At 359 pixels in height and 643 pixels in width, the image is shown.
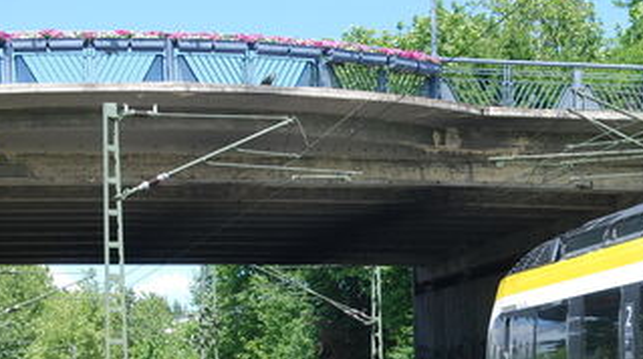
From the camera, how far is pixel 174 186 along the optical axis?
24.9 meters

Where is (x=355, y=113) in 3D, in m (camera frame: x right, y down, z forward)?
(0.60, -1.13, 23.29)

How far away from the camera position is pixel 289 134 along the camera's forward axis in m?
24.1

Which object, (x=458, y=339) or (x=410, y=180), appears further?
(x=458, y=339)

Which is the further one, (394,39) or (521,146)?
(394,39)

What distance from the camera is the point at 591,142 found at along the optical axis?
79.7 ft

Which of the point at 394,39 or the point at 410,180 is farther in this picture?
the point at 394,39

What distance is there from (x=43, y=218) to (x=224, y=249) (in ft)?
24.2

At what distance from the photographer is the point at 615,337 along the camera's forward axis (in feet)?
52.3

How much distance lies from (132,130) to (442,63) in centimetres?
559

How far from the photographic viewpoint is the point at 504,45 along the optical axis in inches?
2385

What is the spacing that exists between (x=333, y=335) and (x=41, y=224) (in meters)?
26.4

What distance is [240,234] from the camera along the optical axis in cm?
3243

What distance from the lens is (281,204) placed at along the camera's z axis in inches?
1088

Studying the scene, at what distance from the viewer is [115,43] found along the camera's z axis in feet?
71.8

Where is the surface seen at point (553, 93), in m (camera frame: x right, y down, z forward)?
(4.21, -1.55, 24.33)

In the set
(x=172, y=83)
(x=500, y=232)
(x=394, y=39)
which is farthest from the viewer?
(x=394, y=39)

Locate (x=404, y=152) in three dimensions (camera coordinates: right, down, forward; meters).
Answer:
(1.53, -0.50, 24.76)

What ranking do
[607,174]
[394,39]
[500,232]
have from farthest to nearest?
[394,39]
[500,232]
[607,174]

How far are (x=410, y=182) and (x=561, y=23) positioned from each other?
3892cm

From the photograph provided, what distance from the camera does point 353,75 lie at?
75.2 feet

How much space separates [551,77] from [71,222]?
36.4 feet

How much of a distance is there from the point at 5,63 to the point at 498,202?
1043 cm
